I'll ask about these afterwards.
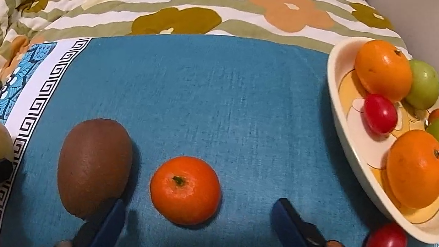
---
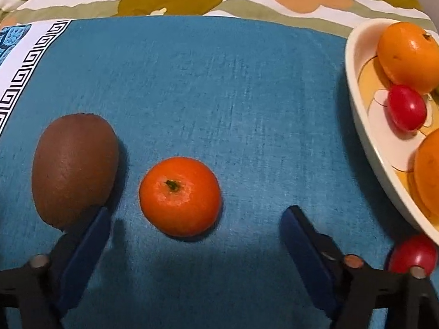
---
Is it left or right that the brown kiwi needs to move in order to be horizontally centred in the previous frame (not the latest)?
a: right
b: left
a
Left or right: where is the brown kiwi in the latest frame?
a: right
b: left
b
